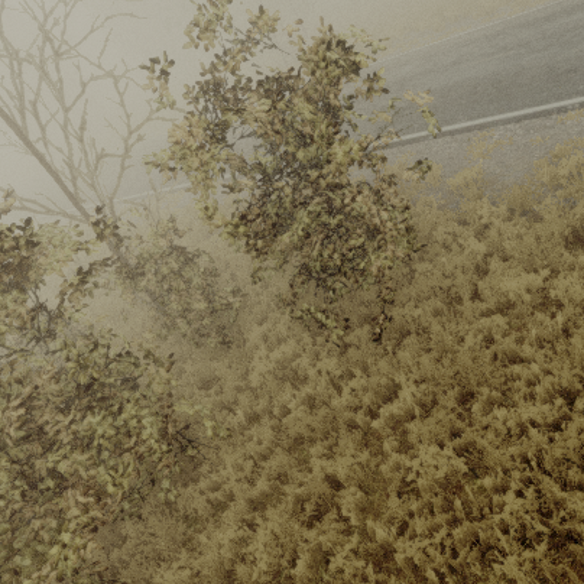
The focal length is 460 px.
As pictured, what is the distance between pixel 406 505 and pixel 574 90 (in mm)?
9597

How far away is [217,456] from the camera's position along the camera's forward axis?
748cm

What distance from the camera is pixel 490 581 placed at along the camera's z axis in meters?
5.03

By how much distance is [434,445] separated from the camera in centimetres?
601

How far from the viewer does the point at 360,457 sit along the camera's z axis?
21.4 feet

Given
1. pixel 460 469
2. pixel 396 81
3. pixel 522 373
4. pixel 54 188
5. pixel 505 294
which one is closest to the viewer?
pixel 460 469

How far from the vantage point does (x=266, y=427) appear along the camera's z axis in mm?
7668

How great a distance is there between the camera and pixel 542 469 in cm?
547

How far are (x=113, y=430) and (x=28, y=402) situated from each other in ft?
3.67

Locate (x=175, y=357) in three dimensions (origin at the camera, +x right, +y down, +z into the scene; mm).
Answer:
(-2455, 1328, 10128)

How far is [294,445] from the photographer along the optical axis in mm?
7491

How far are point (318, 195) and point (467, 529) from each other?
4543 mm

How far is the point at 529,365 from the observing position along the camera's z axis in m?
6.38

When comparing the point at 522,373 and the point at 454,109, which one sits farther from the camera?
the point at 454,109

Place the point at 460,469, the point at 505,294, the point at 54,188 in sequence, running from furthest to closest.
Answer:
the point at 54,188 → the point at 505,294 → the point at 460,469

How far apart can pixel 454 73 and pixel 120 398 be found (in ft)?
42.3

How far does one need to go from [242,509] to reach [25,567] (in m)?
2.57

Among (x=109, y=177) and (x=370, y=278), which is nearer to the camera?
(x=370, y=278)

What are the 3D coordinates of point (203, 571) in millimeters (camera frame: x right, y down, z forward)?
(-1081, 3374, 6216)

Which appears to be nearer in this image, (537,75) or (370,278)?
(370,278)

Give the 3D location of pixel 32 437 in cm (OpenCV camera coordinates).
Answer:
(-309, 169, 587)

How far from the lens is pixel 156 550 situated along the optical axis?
727 centimetres
